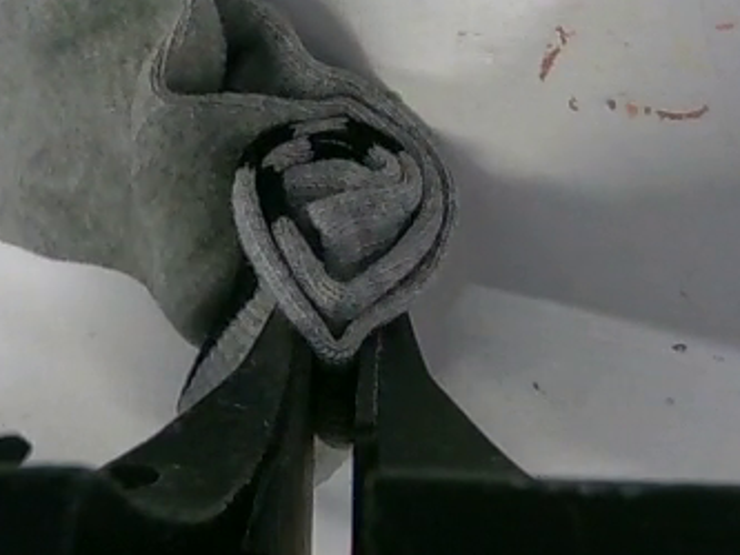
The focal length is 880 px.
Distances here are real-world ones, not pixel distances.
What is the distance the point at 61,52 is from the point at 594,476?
131mm

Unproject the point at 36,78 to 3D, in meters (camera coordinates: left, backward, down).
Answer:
(0.065, -0.168, -0.039)

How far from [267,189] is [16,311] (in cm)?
14.4

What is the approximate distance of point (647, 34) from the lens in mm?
111

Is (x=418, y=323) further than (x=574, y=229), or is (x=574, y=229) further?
(x=418, y=323)

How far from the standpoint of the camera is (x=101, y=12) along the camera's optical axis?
149 mm

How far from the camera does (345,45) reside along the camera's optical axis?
0.14 meters

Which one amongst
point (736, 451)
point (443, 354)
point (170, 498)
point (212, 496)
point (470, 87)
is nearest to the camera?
point (170, 498)

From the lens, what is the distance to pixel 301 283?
0.428 feet

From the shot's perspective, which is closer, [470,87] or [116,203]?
[470,87]

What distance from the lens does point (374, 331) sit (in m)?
0.12

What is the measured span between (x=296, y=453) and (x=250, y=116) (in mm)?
69

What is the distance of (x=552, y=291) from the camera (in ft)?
0.49

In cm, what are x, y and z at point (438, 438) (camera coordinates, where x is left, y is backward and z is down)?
(-0.7, -8.7, 1.6)

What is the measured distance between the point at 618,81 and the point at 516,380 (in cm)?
6.8

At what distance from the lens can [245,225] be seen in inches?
5.23

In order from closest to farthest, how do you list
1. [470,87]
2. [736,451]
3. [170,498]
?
[170,498] < [470,87] < [736,451]

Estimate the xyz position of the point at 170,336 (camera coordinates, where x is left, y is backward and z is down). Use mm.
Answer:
(49, -217, 14)

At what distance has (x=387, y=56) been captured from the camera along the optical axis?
0.437 ft

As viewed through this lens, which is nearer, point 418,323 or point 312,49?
point 312,49

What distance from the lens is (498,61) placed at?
4.90 inches

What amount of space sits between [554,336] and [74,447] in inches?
7.61
